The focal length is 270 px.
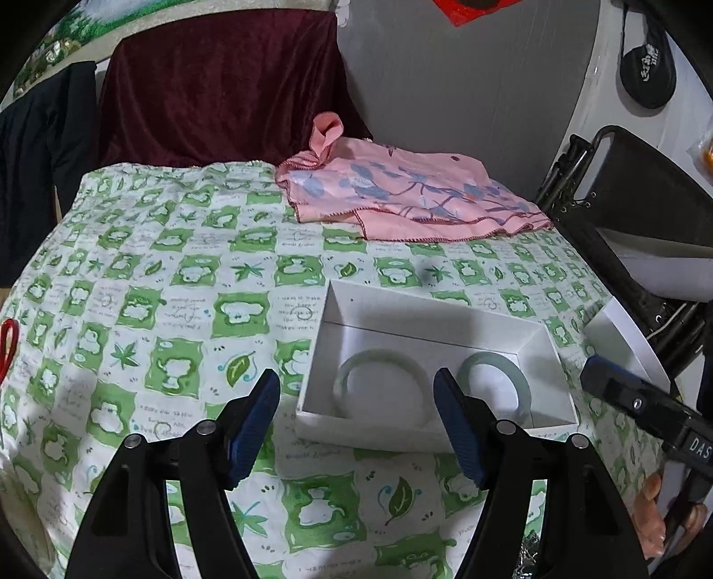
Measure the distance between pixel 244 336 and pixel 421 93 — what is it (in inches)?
26.53

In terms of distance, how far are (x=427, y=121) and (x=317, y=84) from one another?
0.371 meters

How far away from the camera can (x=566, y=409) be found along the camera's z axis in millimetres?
149

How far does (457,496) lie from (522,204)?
22.94 inches

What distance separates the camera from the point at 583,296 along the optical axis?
12.99 inches

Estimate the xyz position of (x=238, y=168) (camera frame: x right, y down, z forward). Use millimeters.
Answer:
(-185, -207, 355)

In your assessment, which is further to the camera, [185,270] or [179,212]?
[179,212]

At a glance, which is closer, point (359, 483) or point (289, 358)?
point (359, 483)

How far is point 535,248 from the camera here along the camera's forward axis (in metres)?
0.397

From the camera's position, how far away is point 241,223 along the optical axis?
0.272 metres

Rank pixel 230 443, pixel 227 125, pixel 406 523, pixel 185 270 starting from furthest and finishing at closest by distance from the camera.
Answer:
pixel 227 125 → pixel 185 270 → pixel 406 523 → pixel 230 443

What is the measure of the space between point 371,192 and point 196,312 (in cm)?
26.6

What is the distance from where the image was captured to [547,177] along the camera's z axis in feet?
2.113

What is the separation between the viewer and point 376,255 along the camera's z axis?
0.912 feet

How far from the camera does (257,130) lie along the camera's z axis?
35.4 centimetres

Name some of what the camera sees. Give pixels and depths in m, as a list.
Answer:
- white box [542,338]: 0.186 m

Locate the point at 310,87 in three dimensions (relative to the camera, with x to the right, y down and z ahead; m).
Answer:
(-0.074, -0.333, 0.322)

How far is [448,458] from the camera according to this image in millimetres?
152
